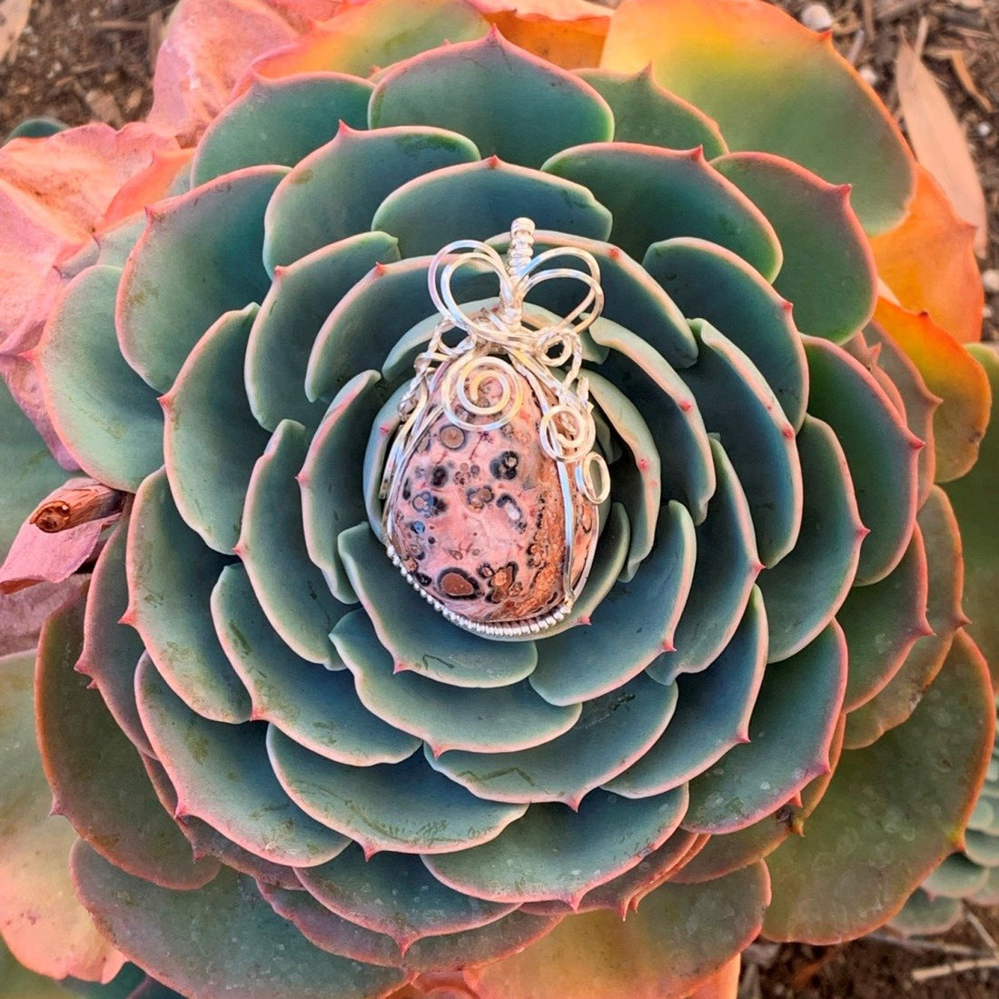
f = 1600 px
- How far do you reckon the pendant at (499, 450) is from the green succulent leaf at (103, 769)? Measure in cm. Leave out the unit.
= 7.4
- Depth of the green succulent leaf at (103, 769) from the viewer? Measure in cm. Leave out the unit.
= 22.9
- open gripper how much for the pendant? Measure in cm. Leave out the unit.
= 2.8
- What depth does the camera see the pendant at? Measure in cm. Leave out the unit.
= 21.0
